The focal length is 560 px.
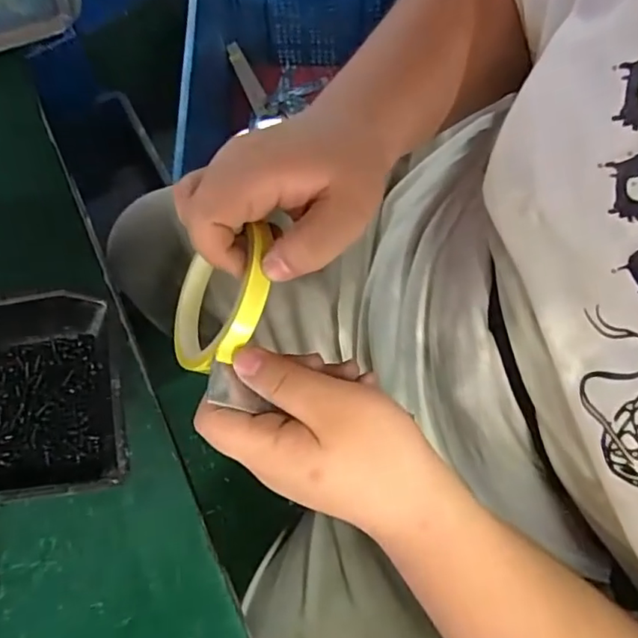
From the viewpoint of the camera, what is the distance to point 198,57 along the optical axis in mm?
1245

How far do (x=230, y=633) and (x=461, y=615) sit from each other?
0.469 ft

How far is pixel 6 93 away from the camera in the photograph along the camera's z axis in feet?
1.38

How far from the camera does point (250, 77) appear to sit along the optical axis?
1.35 m

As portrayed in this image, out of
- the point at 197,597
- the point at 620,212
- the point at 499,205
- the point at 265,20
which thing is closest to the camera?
the point at 620,212

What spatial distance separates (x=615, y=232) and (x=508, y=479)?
0.17 m

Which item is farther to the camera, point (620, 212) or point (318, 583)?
point (318, 583)

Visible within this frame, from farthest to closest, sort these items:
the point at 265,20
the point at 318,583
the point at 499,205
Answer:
the point at 265,20
the point at 318,583
the point at 499,205

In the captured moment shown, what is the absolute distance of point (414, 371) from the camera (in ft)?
1.28

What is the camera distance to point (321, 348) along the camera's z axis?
20.07 inches

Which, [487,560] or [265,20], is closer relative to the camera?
[487,560]

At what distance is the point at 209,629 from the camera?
1.073 ft

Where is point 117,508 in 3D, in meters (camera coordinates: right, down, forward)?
(-0.124, 0.117, 0.345)

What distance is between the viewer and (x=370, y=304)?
1.461ft

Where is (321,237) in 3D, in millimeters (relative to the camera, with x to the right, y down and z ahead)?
(1, -38, 264)

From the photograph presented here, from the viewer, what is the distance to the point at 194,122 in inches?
54.01

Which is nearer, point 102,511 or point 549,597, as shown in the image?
point 549,597

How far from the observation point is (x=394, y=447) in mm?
262

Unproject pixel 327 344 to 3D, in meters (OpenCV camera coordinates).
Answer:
(0.008, 0.023, 0.503)

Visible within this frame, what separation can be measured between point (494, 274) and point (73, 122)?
1073 mm

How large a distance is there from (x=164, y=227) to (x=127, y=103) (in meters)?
0.74

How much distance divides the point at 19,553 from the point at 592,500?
1.088 ft

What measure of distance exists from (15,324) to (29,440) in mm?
77
